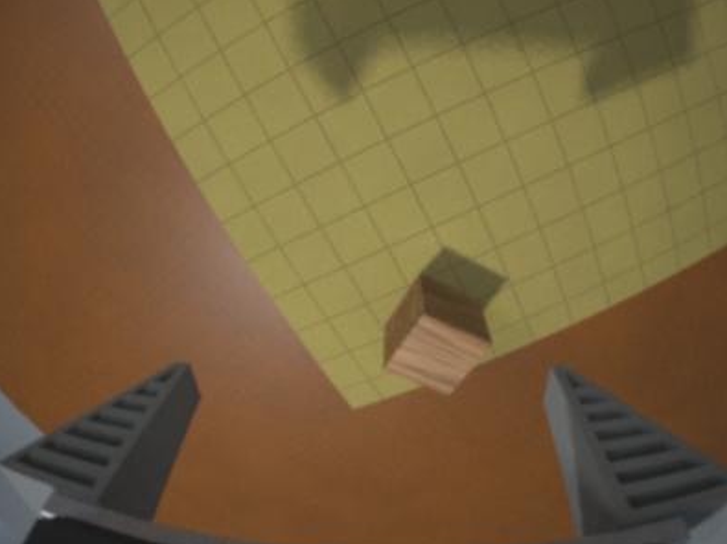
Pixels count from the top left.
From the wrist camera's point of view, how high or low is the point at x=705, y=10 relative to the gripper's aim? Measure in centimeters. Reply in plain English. You need 11.3 centimeters up.
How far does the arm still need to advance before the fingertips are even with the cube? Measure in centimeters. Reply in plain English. Looks like 8.5 centimeters.
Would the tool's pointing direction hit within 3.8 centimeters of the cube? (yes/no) No
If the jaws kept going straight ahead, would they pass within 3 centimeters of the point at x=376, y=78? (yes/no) No
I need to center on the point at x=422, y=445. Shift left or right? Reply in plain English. For the point at x=422, y=445, it's right.
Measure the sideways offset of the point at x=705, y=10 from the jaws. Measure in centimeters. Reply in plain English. Close to 16.4 centimeters right.
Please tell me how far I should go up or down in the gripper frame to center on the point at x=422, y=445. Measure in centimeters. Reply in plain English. Around 17.2 centimeters down, I think.
